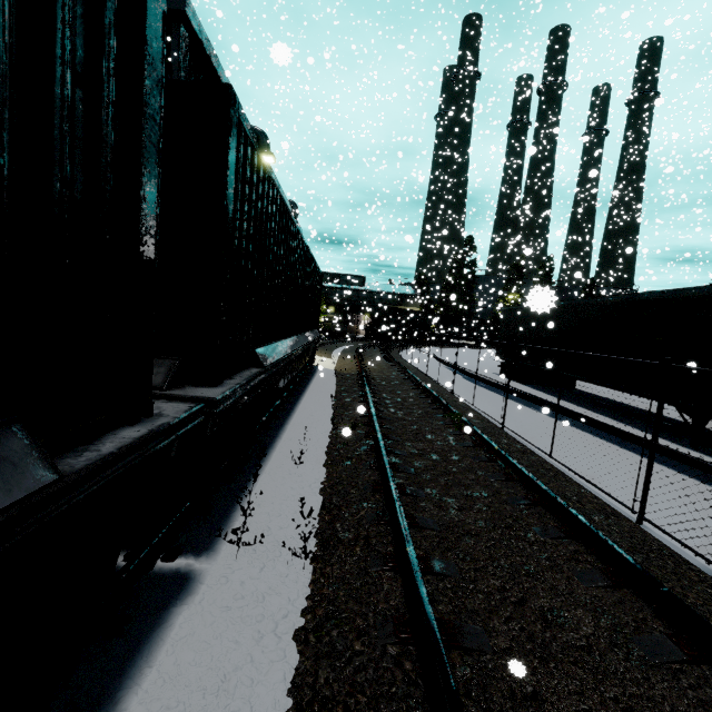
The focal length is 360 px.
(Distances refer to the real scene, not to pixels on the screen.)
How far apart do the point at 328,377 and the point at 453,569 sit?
412 inches

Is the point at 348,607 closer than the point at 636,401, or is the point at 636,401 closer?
the point at 348,607

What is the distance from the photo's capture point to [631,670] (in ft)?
8.01

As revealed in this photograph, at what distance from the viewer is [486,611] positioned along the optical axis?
2.84m

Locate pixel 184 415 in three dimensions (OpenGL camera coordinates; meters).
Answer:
(-1.16, -0.40, -2.40)

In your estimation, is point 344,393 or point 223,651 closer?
point 223,651

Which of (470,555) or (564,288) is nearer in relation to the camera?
(470,555)

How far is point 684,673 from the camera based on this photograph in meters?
2.45

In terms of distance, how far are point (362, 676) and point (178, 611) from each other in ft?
4.35

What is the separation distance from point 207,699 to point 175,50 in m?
22.5

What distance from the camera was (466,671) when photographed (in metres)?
2.31

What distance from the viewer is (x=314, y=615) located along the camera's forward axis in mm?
2713

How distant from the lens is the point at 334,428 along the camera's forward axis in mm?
6758

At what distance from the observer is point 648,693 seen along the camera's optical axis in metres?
2.29

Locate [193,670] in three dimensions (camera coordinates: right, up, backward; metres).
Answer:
(-0.98, -1.89, -2.14)

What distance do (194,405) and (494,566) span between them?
3101 mm

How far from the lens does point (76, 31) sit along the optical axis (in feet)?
5.09

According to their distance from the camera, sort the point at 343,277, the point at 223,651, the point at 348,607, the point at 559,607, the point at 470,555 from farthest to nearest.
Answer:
the point at 343,277 > the point at 470,555 > the point at 559,607 > the point at 348,607 > the point at 223,651

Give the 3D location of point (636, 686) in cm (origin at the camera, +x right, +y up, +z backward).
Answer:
(184, -216, -233)

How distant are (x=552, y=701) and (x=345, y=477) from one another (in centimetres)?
320

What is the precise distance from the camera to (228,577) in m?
2.89

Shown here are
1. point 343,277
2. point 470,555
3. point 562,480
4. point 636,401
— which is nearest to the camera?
point 470,555

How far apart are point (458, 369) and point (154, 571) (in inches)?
796
